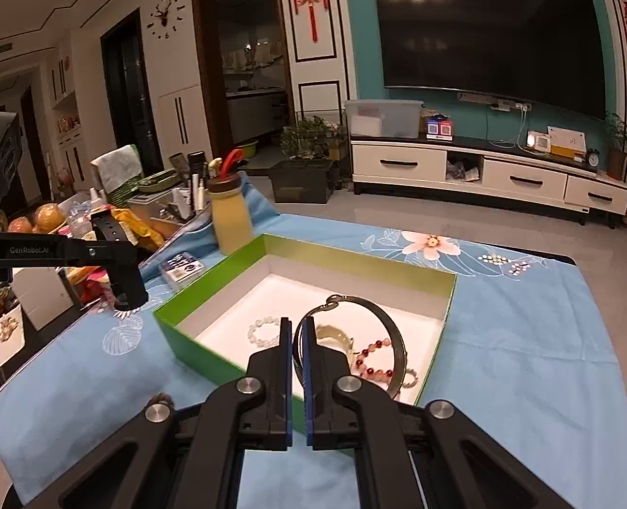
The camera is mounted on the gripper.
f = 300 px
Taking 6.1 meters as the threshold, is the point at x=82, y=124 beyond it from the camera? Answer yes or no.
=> no
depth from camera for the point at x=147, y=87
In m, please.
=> Roughly 2.47 meters.
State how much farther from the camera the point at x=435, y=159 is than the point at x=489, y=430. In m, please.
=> My estimate is 1.41 meters.
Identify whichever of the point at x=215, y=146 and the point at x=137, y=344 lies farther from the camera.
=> The more distant is the point at x=215, y=146.
